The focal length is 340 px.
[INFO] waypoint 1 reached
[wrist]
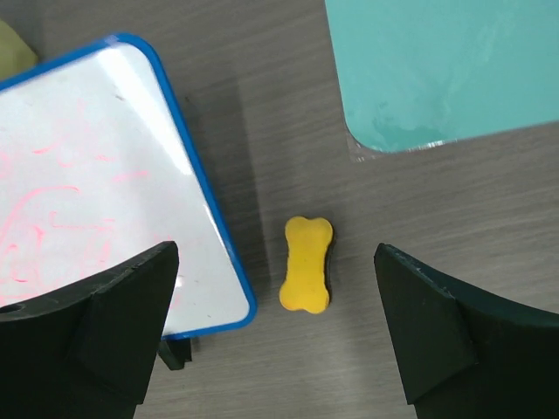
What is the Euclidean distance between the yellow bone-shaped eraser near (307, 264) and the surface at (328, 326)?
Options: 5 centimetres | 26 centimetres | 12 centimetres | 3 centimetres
5 centimetres
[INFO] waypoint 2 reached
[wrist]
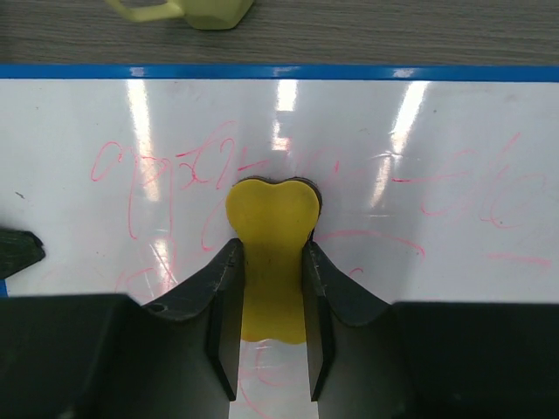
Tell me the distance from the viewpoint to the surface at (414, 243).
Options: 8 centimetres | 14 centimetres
14 centimetres
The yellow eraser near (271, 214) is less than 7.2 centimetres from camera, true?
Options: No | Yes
No
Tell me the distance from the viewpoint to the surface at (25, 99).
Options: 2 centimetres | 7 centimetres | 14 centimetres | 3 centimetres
14 centimetres
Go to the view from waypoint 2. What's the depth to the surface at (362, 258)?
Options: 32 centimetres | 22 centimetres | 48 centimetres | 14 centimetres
14 centimetres
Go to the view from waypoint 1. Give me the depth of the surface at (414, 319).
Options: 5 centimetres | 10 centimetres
10 centimetres
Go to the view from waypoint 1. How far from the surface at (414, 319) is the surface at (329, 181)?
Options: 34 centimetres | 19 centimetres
19 centimetres
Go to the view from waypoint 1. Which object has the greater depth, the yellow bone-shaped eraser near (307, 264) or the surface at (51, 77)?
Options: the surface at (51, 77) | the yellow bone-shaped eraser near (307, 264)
the yellow bone-shaped eraser near (307, 264)
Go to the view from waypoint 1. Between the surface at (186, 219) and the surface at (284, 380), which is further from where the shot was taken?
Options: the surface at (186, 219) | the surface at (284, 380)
the surface at (284, 380)
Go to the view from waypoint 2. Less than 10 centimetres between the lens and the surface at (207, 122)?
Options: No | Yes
No
